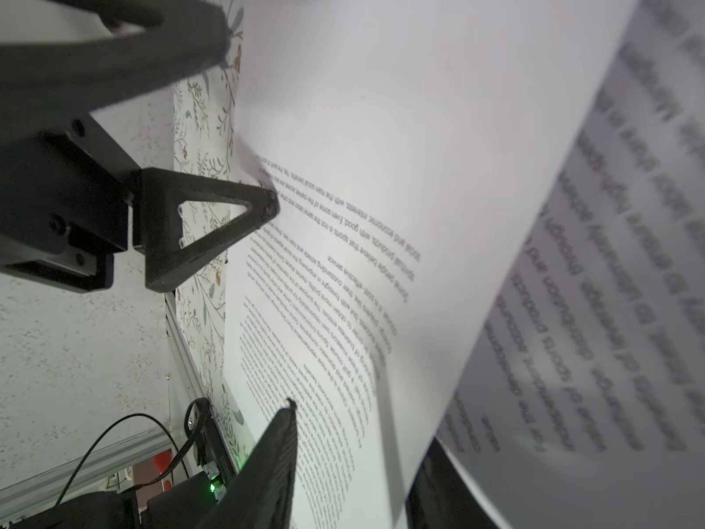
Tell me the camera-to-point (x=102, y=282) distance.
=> 14.4 cm
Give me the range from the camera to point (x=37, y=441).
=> 45.9 cm
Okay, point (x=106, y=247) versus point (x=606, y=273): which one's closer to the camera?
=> point (x=606, y=273)
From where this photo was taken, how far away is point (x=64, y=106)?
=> 6.2 cm
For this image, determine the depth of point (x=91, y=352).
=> 45.7 cm
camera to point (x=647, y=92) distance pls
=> 5.5 cm
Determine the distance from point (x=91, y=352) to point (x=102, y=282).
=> 43.9 cm
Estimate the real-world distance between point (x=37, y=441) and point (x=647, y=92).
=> 73.6 cm
